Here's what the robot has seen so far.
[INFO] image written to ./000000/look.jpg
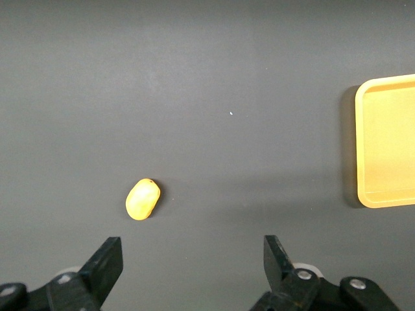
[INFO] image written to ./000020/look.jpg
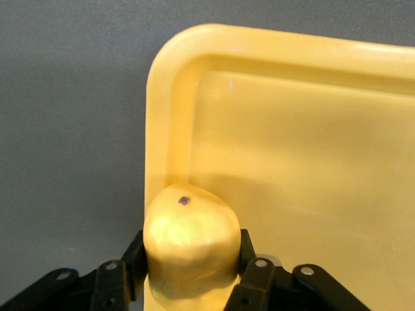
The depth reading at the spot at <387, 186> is 17.5 centimetres.
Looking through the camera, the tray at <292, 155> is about 17.4 centimetres away.
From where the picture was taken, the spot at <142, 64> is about 16.5 centimetres away.
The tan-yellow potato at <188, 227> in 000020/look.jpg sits 12.5 centimetres from the camera.
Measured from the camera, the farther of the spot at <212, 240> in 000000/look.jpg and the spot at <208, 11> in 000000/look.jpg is the spot at <212, 240> in 000000/look.jpg.
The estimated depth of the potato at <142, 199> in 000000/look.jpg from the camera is 50.4 centimetres.
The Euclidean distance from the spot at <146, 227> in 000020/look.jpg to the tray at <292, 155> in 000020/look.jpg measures 10.6 centimetres.
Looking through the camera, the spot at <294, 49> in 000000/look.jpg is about 50.3 centimetres away.
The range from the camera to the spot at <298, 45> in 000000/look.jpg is 50.2 centimetres.
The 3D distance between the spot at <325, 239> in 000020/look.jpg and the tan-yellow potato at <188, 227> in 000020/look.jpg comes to 12.8 centimetres.
